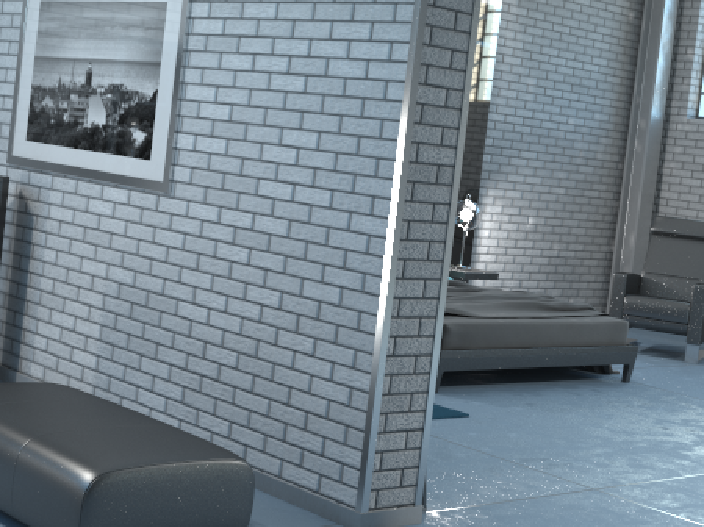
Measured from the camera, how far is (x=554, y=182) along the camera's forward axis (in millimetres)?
12439

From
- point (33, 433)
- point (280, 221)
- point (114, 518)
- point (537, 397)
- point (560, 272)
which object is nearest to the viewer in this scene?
point (114, 518)

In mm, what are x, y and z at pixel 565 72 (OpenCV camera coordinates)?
(1918, -1715, 12328)

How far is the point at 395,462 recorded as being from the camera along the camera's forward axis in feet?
17.1

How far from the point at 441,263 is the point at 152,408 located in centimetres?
167

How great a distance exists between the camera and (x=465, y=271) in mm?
10979

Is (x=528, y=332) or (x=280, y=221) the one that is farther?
(x=528, y=332)

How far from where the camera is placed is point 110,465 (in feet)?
14.4

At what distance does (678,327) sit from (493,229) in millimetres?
1950

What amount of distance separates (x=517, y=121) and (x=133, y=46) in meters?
6.14

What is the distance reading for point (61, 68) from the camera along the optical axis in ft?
22.5

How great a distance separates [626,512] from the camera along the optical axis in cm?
586

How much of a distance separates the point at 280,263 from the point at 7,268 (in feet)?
7.37

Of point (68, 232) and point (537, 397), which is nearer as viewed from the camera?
point (68, 232)

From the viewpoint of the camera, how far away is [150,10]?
247 inches

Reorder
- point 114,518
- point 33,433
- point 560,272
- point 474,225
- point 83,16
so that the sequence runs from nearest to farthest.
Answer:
point 114,518, point 33,433, point 83,16, point 474,225, point 560,272

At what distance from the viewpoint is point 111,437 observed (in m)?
4.71

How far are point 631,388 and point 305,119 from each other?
4506 mm

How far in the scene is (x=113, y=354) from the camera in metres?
6.44

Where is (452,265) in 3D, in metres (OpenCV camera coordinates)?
(0.82, 0.01, 11.22)

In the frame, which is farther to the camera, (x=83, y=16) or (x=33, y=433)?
(x=83, y=16)

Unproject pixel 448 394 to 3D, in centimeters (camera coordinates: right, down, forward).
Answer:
(57, 77, 822)

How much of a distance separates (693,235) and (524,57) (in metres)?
2.13
